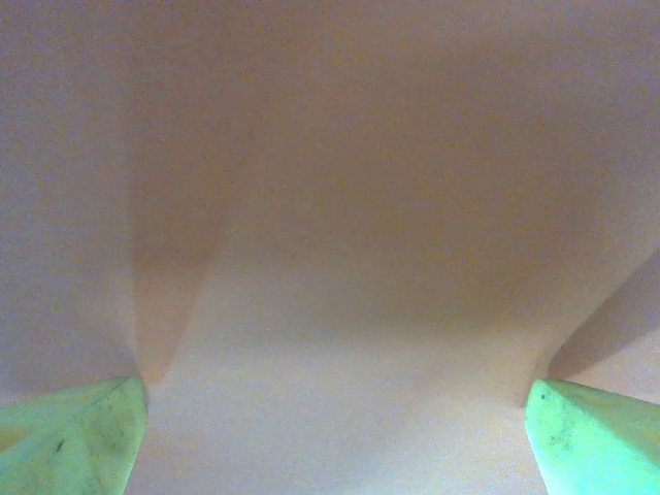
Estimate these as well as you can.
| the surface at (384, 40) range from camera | 0.060 metres. |
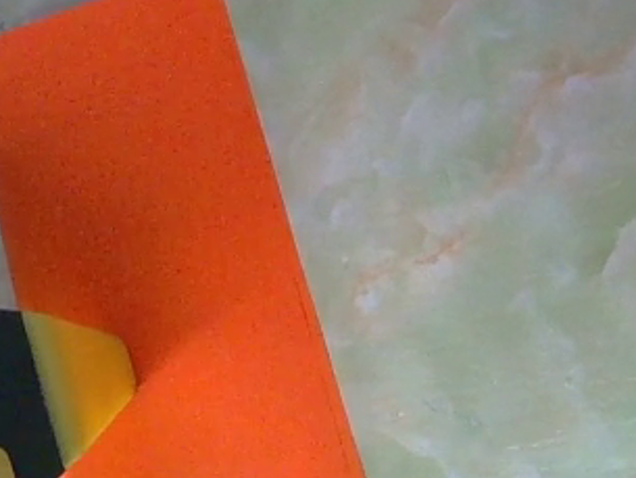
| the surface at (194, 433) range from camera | 0.227 metres. |
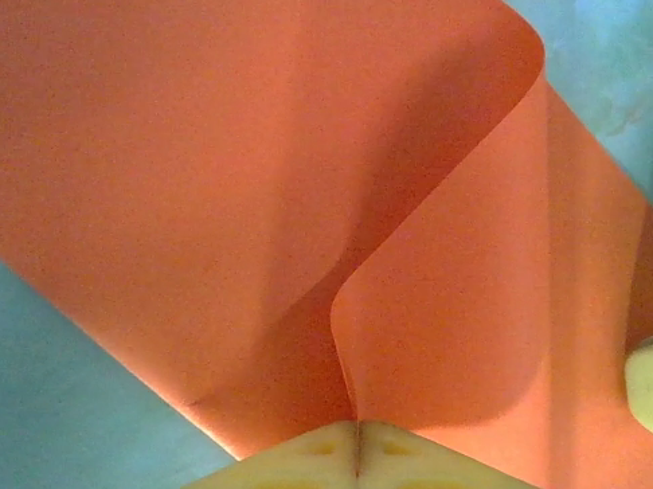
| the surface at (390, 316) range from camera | 0.100 metres. |
